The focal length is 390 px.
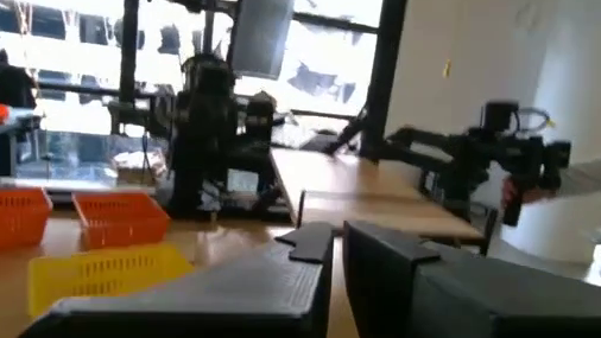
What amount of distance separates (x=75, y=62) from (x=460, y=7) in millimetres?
2254

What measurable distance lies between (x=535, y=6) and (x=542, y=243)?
1.534 metres

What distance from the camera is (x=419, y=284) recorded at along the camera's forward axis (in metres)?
0.064

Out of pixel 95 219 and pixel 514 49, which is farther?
pixel 514 49

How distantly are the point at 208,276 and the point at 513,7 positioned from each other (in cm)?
288.9

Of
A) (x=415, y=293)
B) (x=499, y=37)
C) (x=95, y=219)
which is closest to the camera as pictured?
(x=415, y=293)

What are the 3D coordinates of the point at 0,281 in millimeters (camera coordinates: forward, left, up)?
(461, 364, -137)

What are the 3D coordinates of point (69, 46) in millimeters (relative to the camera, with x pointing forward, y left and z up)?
(1983, 1200, 635)

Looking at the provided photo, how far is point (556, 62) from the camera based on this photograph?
241.9 cm

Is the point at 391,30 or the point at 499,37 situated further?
the point at 499,37

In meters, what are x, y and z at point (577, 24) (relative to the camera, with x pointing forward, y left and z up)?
(2.328, -1.702, 0.890)

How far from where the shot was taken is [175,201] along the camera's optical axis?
2.465 feet

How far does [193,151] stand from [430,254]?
0.693 m

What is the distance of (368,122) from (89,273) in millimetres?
586

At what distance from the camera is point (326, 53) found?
217.5cm

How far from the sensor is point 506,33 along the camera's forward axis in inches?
95.32

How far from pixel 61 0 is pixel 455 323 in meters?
2.419

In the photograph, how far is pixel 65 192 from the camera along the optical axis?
0.763m

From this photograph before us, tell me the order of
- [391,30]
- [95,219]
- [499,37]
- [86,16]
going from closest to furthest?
[95,219], [391,30], [86,16], [499,37]

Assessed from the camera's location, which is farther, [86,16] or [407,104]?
[407,104]

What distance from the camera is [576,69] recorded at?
2.350 metres

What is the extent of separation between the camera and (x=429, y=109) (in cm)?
250.0

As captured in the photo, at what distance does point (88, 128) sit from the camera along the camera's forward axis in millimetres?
2075
